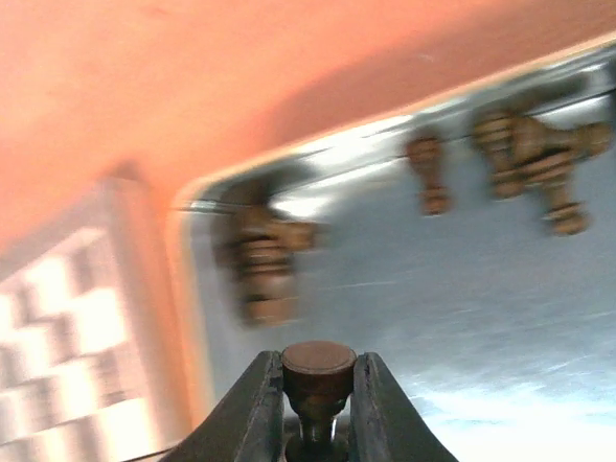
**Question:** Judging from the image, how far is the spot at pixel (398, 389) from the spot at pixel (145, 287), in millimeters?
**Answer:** 170 mm

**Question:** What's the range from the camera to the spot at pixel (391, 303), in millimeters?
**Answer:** 168 mm

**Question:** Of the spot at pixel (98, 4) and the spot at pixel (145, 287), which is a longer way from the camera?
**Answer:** The spot at pixel (98, 4)

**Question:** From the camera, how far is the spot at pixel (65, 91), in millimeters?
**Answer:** 276 mm

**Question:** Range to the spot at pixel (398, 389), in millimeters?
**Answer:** 71 mm

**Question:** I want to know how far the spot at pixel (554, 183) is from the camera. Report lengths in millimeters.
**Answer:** 129 mm

